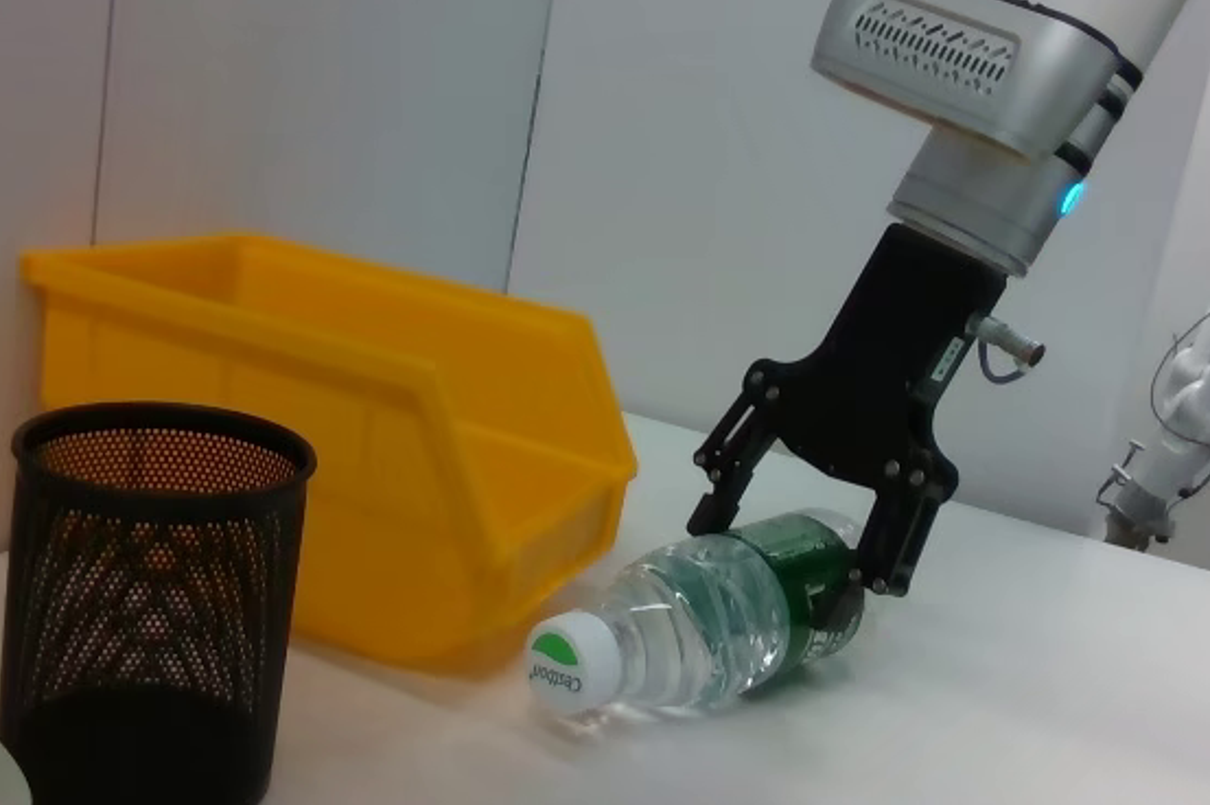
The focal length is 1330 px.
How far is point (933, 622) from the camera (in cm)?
62.3
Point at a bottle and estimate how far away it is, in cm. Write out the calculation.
Pixel: (696, 624)
Endpoints: (667, 545), (730, 703)
Span in the image = √((730 - 667)² + (703 - 545)²) = 170 px
Actual span ≈ 6.2 cm
Depth = focal length × actual span / span in the image = 1330 × 6.2 / 170 = 48.5 cm
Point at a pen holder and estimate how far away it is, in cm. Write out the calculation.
Pixel: (147, 624)
Endpoints: (4, 619), (288, 634)
Span in the image = √((288 - 4)² + (634 - 619)²) = 284 px
Actual span ≈ 7.6 cm
Depth = focal length × actual span / span in the image = 1330 × 7.6 / 284 = 35.6 cm
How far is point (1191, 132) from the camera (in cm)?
76.4
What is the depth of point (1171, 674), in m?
0.610
